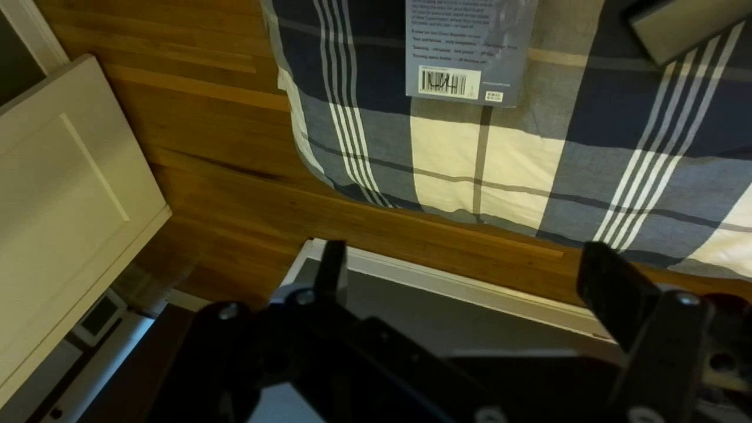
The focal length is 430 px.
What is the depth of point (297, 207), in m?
1.891
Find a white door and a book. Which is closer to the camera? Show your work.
White door: pixel (70, 194), depth ≈ 167.4 cm
Book: pixel (467, 56), depth ≈ 39.5 cm
Depths: 39.5 < 167.4
Closer: book
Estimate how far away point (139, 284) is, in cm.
351.2
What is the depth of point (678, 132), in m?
0.378
